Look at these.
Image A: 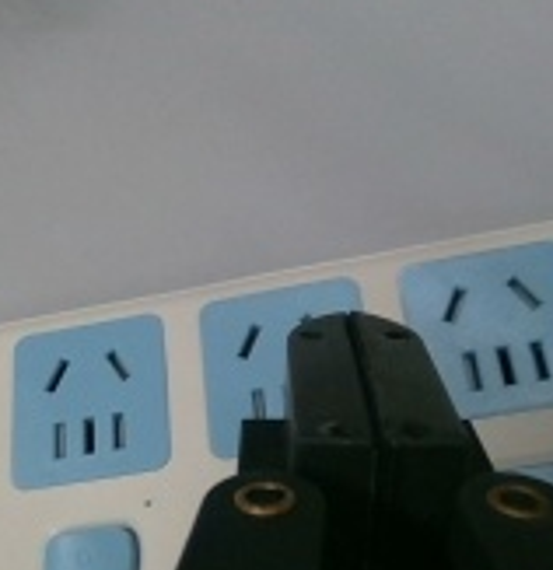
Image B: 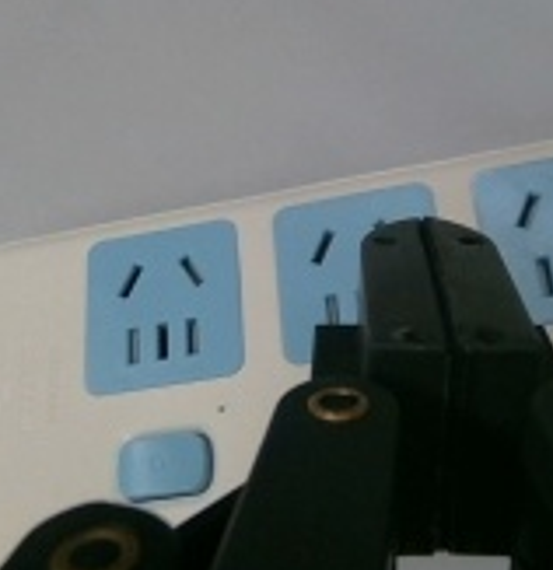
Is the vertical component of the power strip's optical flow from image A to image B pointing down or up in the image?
up
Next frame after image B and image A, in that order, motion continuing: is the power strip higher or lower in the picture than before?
lower
